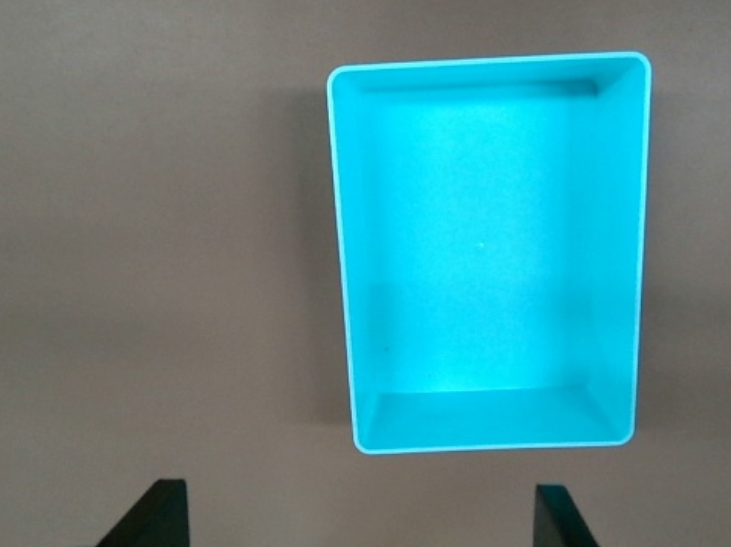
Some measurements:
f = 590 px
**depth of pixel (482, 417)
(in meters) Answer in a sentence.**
The distance between the lens and pixel (482, 417) is 0.539 meters.

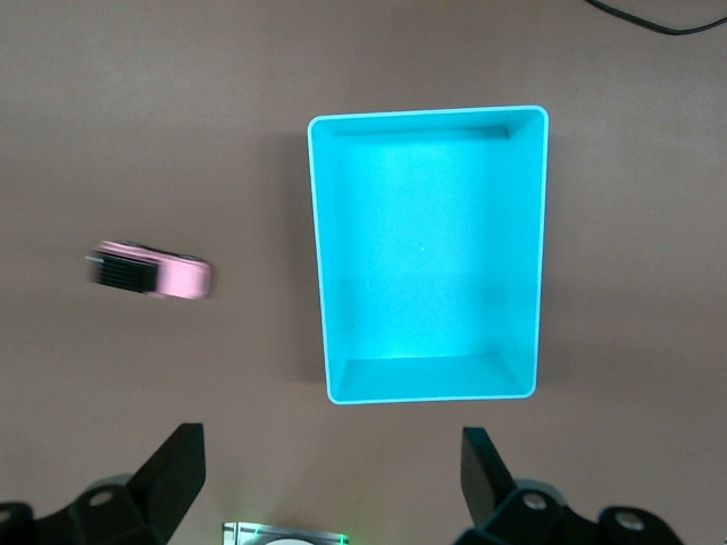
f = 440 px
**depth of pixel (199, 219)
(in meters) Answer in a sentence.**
The distance between the lens and pixel (199, 219) is 0.569 meters.

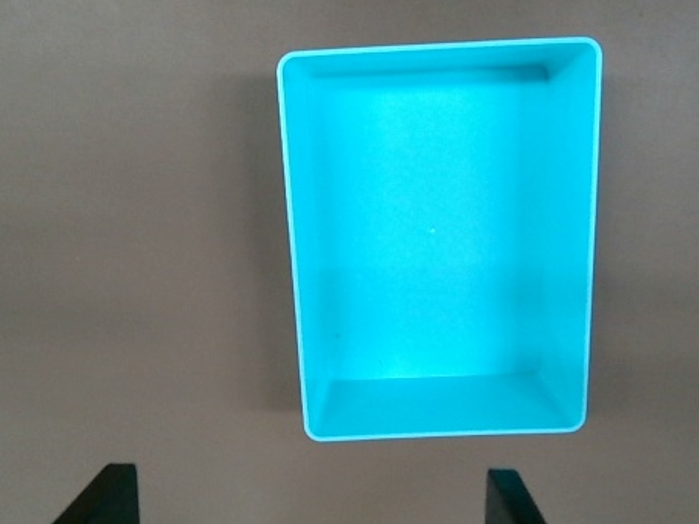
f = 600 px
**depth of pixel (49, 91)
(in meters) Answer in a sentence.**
The distance between the lens and pixel (49, 91) is 0.552 meters.

